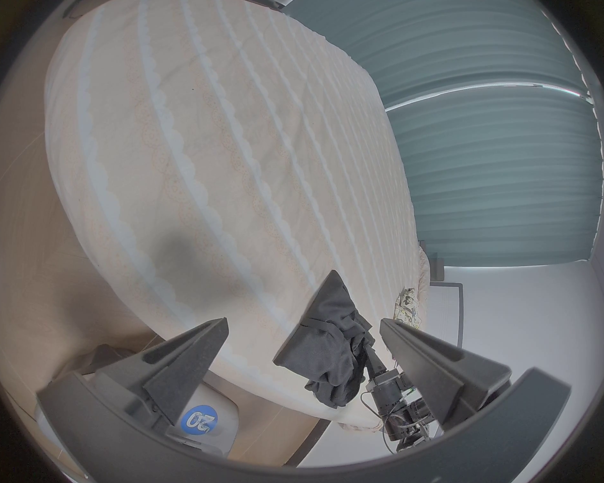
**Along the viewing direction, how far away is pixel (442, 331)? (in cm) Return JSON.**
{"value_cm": 104.1}

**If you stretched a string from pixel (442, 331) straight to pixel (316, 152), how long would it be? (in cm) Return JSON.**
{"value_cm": 168.5}

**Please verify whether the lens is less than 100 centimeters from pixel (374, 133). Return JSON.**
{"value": true}

